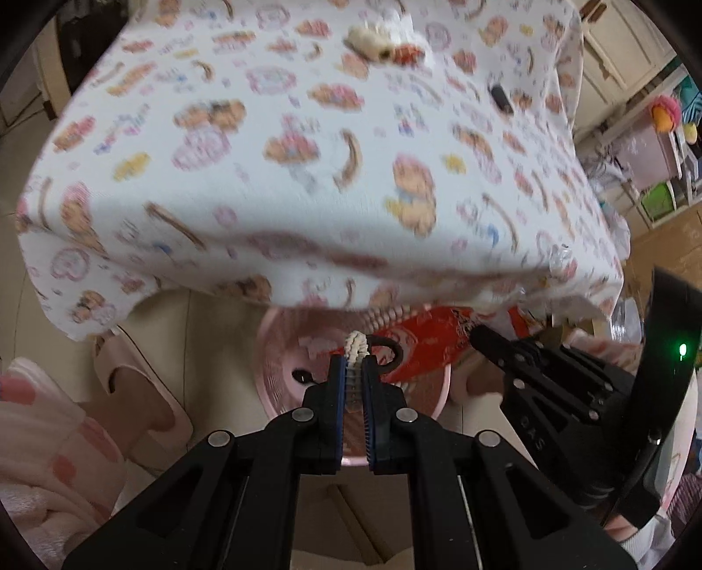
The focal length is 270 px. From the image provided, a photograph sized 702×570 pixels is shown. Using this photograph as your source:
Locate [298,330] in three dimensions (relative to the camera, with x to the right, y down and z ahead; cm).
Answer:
(-9.3, 6.9, 47.9)

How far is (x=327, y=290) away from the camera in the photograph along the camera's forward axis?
0.179 meters

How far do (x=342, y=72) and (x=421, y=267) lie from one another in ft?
0.477

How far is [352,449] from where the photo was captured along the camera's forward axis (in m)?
0.289

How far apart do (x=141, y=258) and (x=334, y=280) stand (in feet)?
0.382

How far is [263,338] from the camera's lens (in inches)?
10.81

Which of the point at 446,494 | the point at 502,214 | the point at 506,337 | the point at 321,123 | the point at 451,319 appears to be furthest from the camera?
the point at 451,319

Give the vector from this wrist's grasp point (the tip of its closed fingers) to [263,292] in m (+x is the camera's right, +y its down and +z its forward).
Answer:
(-0.052, -0.035, 0.028)

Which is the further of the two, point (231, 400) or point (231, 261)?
point (231, 400)

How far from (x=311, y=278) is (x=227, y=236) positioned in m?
0.067

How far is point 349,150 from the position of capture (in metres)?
0.114

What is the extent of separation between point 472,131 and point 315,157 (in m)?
0.135

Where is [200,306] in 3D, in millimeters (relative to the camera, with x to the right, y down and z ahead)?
(-284, 26, 460)

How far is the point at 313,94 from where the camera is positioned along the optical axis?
0.123 metres

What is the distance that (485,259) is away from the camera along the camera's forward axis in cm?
13.7

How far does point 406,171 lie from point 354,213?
0.040 m

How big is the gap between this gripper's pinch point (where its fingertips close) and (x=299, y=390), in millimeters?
376

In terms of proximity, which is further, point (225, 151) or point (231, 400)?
point (231, 400)

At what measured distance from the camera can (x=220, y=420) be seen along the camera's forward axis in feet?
1.347

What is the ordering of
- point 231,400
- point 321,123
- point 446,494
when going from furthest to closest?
point 231,400 → point 321,123 → point 446,494

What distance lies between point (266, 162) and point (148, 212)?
0.054 metres

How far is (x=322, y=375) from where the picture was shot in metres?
0.487

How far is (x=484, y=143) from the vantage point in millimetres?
160

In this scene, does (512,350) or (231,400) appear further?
(231,400)

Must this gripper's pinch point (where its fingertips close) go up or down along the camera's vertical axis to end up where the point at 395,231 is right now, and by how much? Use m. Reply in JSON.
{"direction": "up", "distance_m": 0.061}

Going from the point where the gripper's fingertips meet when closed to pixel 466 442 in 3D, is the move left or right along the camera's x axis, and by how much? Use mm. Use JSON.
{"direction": "right", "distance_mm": 35}

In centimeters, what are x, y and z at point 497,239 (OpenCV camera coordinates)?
(8.1, -2.9, 13.0)
